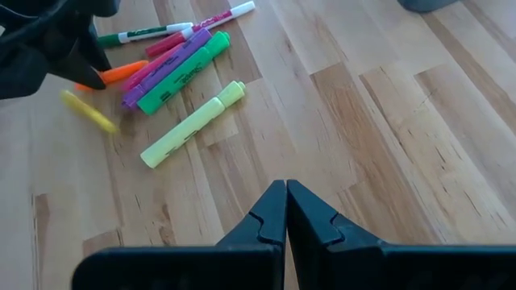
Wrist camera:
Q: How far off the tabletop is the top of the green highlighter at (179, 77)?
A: 0.015m.
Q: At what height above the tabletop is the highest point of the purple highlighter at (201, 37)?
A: 0.016m.
